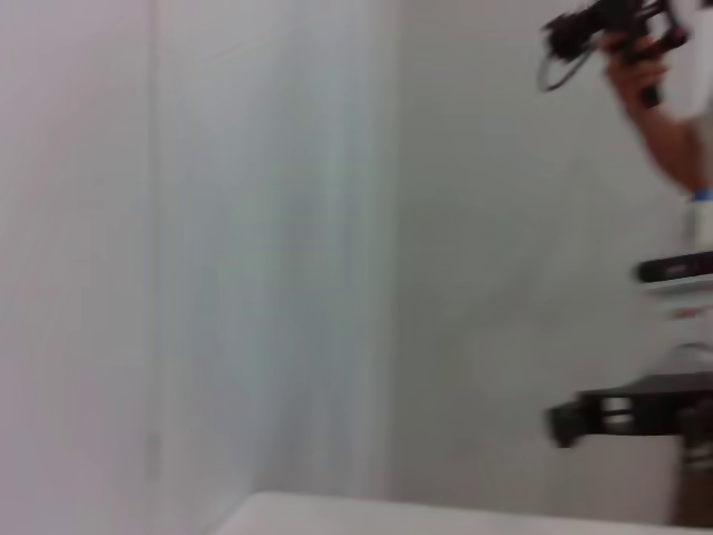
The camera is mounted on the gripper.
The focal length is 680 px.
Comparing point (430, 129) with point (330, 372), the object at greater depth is point (430, 129).
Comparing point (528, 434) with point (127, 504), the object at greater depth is point (528, 434).
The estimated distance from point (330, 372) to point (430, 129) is 0.77 meters.
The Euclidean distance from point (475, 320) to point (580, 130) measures 0.54 meters.
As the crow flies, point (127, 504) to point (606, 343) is 1.38 meters.
